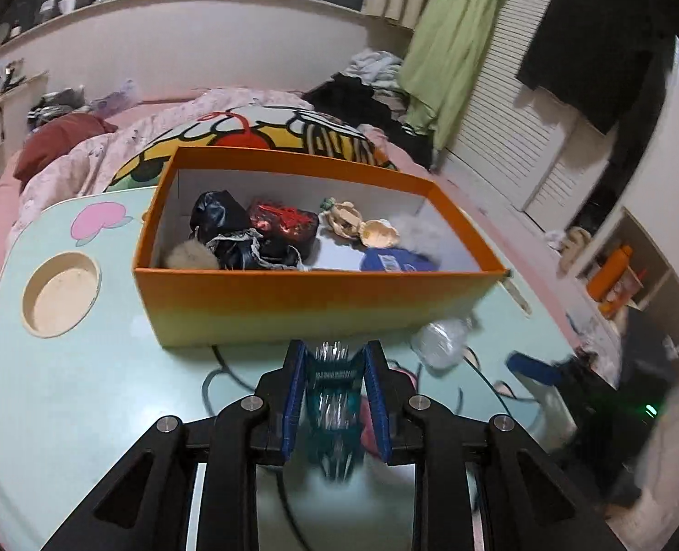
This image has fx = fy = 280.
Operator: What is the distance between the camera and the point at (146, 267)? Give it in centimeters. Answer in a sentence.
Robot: The range from the camera to the point at (146, 267) is 11.2cm.
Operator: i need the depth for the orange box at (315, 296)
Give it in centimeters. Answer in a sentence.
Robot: Relative to the camera, the orange box at (315, 296) sits at a depth of 13.8cm.
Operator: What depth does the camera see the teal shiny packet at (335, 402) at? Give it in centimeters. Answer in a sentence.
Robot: The teal shiny packet at (335, 402) sits 11.1cm from the camera.
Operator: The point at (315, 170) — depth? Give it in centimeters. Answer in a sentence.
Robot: The estimated depth of the point at (315, 170) from the camera is 22.0cm.
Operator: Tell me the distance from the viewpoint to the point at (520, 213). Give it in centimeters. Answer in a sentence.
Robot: Along the camera's viewing axis, the point at (520, 213) is 87.4cm out.
